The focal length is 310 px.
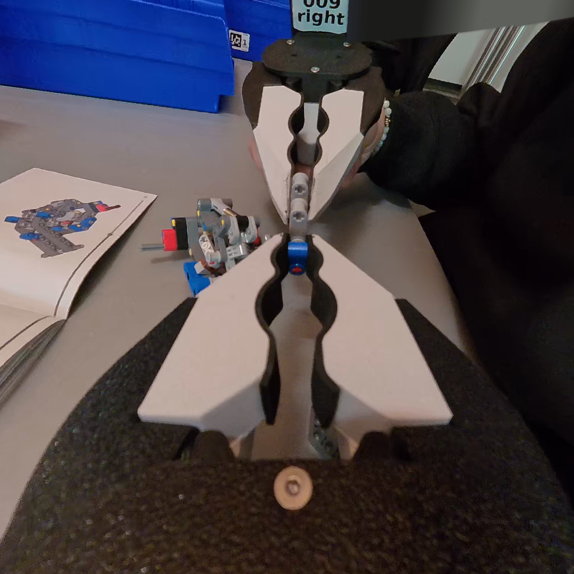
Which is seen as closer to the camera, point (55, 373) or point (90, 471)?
point (90, 471)

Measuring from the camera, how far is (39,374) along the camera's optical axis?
172 millimetres

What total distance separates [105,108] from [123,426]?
0.41 m

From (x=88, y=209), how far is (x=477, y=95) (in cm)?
39.4

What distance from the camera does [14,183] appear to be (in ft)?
0.81

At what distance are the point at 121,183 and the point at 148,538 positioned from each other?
29.3cm

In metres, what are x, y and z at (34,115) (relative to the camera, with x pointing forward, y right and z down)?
(0.317, -0.257, -0.177)

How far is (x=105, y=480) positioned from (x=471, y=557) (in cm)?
5.8

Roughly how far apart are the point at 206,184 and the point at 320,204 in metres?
0.18

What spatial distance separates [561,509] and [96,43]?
0.46 metres

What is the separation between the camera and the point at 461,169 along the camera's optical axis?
0.31 m

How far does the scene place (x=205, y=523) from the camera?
0.159ft

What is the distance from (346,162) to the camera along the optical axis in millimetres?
167

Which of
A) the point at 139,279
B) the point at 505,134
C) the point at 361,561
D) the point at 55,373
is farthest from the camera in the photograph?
the point at 505,134

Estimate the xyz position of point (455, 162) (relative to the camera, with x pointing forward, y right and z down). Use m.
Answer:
(0.304, 0.169, -0.127)

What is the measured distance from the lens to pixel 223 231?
19.2cm

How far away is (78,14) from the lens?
29.4 centimetres

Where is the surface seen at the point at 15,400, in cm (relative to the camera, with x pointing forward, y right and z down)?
(16.2, -13.4, 5.4)

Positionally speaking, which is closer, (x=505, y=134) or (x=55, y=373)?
(x=55, y=373)

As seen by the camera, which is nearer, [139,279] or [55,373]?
[55,373]

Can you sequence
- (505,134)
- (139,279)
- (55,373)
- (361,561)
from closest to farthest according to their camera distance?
(361,561)
(55,373)
(139,279)
(505,134)

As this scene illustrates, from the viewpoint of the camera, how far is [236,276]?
106mm

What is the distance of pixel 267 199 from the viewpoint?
303 mm
